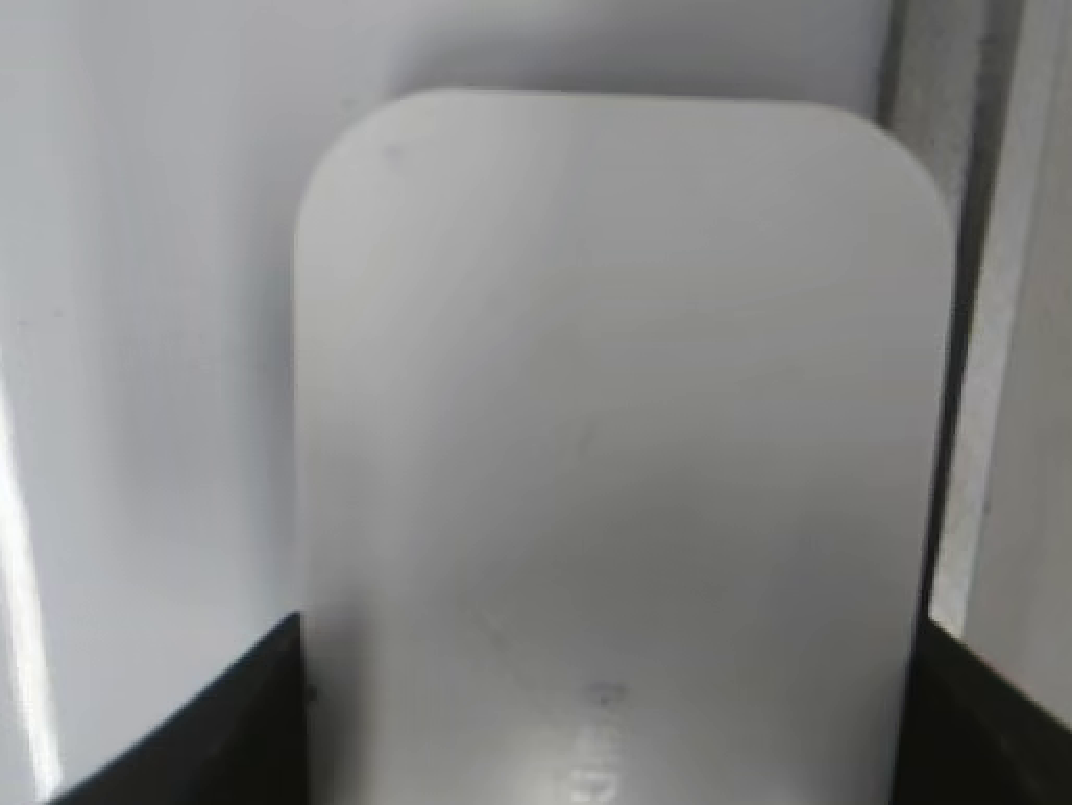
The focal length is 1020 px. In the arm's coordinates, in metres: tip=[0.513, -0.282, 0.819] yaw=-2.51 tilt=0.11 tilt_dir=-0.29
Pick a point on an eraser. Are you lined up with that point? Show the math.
Eraser: pixel (612, 522)
Going straight down, the gripper lands at: (595, 677)
Offset right in the picture ≈ 0.002 m
Offset up in the picture ≈ 0.027 m
Picture right, in the arm's axes = (cos(yaw), sin(yaw)) = (cos(-2.51), sin(-2.51)) = (-0.807, -0.590)
Picture up, in the arm's axes = (-sin(yaw), cos(yaw)) = (0.590, -0.807)
Move = offset right * picture right + offset up * picture up = 0.002 * (-0.807, -0.590) + 0.027 * (0.590, -0.807) = (0.014, -0.023) m
Goal = tip + move = (0.513, -0.282) + (0.014, -0.023) = (0.527, -0.305) m
Length of the move = sqrt(0.014^2 + (-0.023)^2) = 0.027 m
Lined up (within 0.02 m)? 0.027 >= 0.02, so no
